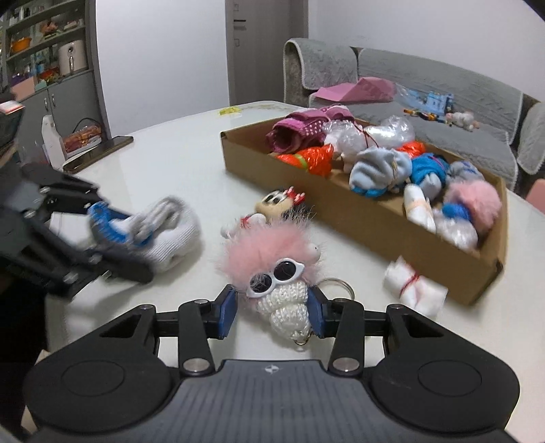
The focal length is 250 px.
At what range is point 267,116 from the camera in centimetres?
56.0

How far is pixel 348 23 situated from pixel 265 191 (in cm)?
199.3

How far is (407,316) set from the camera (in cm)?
8.0

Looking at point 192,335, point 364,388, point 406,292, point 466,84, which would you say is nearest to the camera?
point 364,388

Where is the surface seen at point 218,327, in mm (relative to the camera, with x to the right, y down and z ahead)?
(-21, 37, 93)

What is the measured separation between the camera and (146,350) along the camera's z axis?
5.8cm

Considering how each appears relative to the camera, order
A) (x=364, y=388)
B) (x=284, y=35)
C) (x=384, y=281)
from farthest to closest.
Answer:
(x=284, y=35)
(x=384, y=281)
(x=364, y=388)

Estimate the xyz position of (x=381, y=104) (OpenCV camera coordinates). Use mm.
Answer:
(576, -669, 1122)

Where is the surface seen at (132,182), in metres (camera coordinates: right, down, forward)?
(-0.200, -0.072, 0.322)

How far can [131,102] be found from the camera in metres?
1.183

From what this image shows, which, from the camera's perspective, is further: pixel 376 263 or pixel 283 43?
pixel 283 43

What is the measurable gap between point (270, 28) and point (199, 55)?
27.67 inches

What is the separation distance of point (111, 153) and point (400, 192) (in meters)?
0.527

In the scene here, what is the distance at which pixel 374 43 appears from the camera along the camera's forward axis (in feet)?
4.437

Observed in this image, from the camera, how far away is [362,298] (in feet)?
0.549

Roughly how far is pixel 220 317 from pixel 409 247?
0.142 metres

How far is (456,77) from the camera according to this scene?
0.989m

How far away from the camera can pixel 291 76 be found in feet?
4.357

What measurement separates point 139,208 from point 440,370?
303mm

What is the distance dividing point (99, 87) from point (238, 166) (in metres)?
1.441

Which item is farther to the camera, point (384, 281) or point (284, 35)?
point (284, 35)

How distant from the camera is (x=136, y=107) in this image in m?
1.220

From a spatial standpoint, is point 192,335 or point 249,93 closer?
point 192,335
